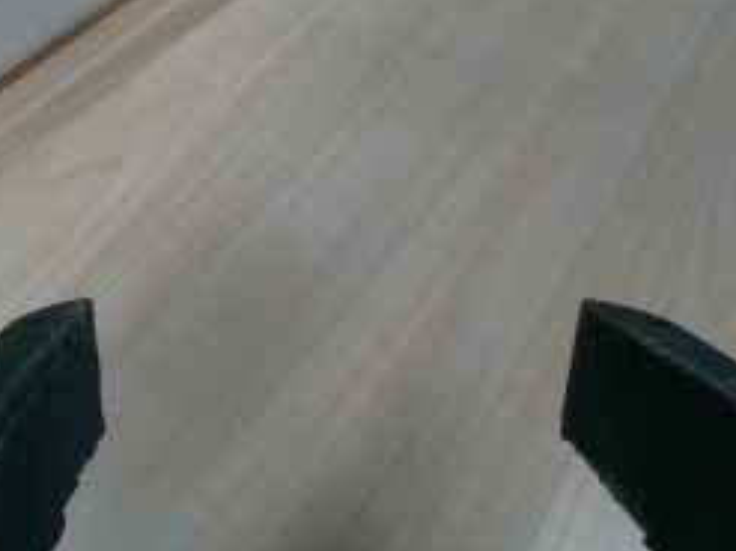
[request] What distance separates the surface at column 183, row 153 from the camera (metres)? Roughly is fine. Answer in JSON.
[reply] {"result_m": 0.20}
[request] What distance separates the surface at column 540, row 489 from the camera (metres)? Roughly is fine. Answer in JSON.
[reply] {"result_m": 0.16}
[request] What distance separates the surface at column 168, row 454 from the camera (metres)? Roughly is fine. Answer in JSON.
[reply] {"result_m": 0.15}
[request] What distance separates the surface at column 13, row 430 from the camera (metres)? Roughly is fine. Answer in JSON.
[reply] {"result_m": 0.07}
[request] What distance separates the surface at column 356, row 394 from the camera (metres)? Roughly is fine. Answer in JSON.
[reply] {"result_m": 0.16}
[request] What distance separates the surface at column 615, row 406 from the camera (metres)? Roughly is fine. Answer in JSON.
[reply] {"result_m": 0.09}
